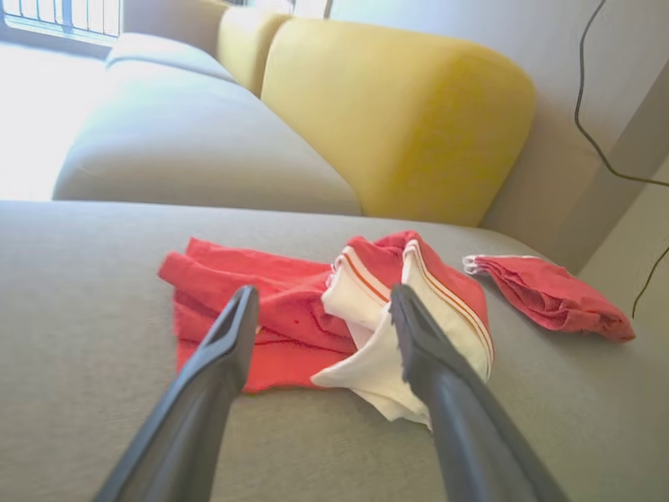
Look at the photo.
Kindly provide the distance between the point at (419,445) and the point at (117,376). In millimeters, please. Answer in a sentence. Measured point to point, the point at (419,445) and the point at (117,376) are 201 mm apart.
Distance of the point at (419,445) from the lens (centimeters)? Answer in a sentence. From the lens, the point at (419,445) is about 22.5 cm away.
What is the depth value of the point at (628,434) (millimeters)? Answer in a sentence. The z-distance from the camera to the point at (628,434) is 310 mm.
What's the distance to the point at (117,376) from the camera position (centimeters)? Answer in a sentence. Along the camera's viewing axis, the point at (117,376) is 19.8 cm out.
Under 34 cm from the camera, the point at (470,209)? Nope.
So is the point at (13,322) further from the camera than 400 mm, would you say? Nope.
